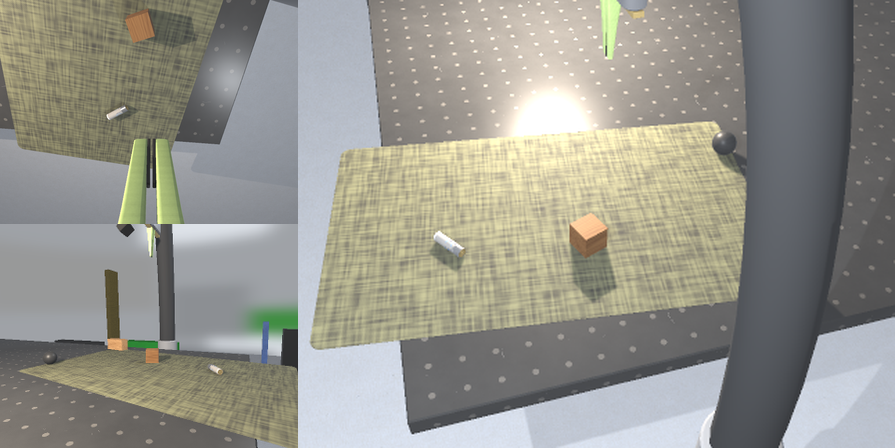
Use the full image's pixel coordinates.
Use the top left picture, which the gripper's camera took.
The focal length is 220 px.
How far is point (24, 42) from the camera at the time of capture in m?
0.399

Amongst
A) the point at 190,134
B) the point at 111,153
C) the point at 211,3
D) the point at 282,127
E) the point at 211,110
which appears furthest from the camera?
the point at 282,127

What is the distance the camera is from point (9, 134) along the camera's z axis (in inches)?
63.98

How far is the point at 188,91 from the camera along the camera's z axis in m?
0.447

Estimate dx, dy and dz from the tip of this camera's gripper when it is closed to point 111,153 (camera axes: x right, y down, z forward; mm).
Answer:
(-99, 92, 442)

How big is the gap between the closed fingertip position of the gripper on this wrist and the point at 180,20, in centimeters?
31.6

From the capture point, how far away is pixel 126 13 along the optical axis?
36.8 cm

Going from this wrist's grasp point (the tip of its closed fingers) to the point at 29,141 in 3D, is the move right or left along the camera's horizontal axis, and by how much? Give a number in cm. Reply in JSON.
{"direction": "left", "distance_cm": 30.0}

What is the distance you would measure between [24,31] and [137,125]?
289 millimetres

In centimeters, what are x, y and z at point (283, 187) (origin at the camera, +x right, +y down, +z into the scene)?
(117.8, 65.9, 188.8)

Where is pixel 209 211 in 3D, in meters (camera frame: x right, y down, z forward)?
(0.597, 0.972, 2.116)

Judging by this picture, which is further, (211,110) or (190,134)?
(190,134)

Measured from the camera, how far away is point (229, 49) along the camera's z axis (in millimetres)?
396

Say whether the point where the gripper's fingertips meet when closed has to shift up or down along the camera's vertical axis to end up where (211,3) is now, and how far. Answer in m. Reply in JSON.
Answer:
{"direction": "up", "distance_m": 0.194}

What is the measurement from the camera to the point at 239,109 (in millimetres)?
1449

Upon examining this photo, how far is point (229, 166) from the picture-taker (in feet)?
5.766

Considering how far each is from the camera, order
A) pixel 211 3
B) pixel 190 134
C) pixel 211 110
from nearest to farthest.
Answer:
pixel 211 3, pixel 211 110, pixel 190 134

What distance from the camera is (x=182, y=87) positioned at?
1.455 ft

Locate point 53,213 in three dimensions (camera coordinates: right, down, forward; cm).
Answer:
(-98.1, 103.9, 220.8)

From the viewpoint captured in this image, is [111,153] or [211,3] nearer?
[211,3]

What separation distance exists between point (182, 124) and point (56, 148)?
0.326 m

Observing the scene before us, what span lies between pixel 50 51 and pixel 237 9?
341 millimetres

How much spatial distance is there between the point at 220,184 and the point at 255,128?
64.3 centimetres

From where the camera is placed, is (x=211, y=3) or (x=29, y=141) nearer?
(x=211, y=3)

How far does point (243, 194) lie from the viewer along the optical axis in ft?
6.418

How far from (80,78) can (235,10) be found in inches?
12.31

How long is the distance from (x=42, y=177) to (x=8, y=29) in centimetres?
180.7
